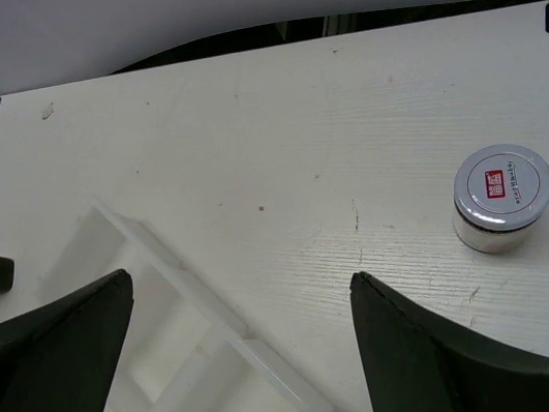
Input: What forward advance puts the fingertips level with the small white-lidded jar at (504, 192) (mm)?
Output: 120 mm.
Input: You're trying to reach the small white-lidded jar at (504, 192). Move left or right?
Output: Right.
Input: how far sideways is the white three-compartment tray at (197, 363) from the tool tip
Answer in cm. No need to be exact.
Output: 5 cm to the left.
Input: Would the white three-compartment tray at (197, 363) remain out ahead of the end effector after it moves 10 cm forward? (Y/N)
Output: N.
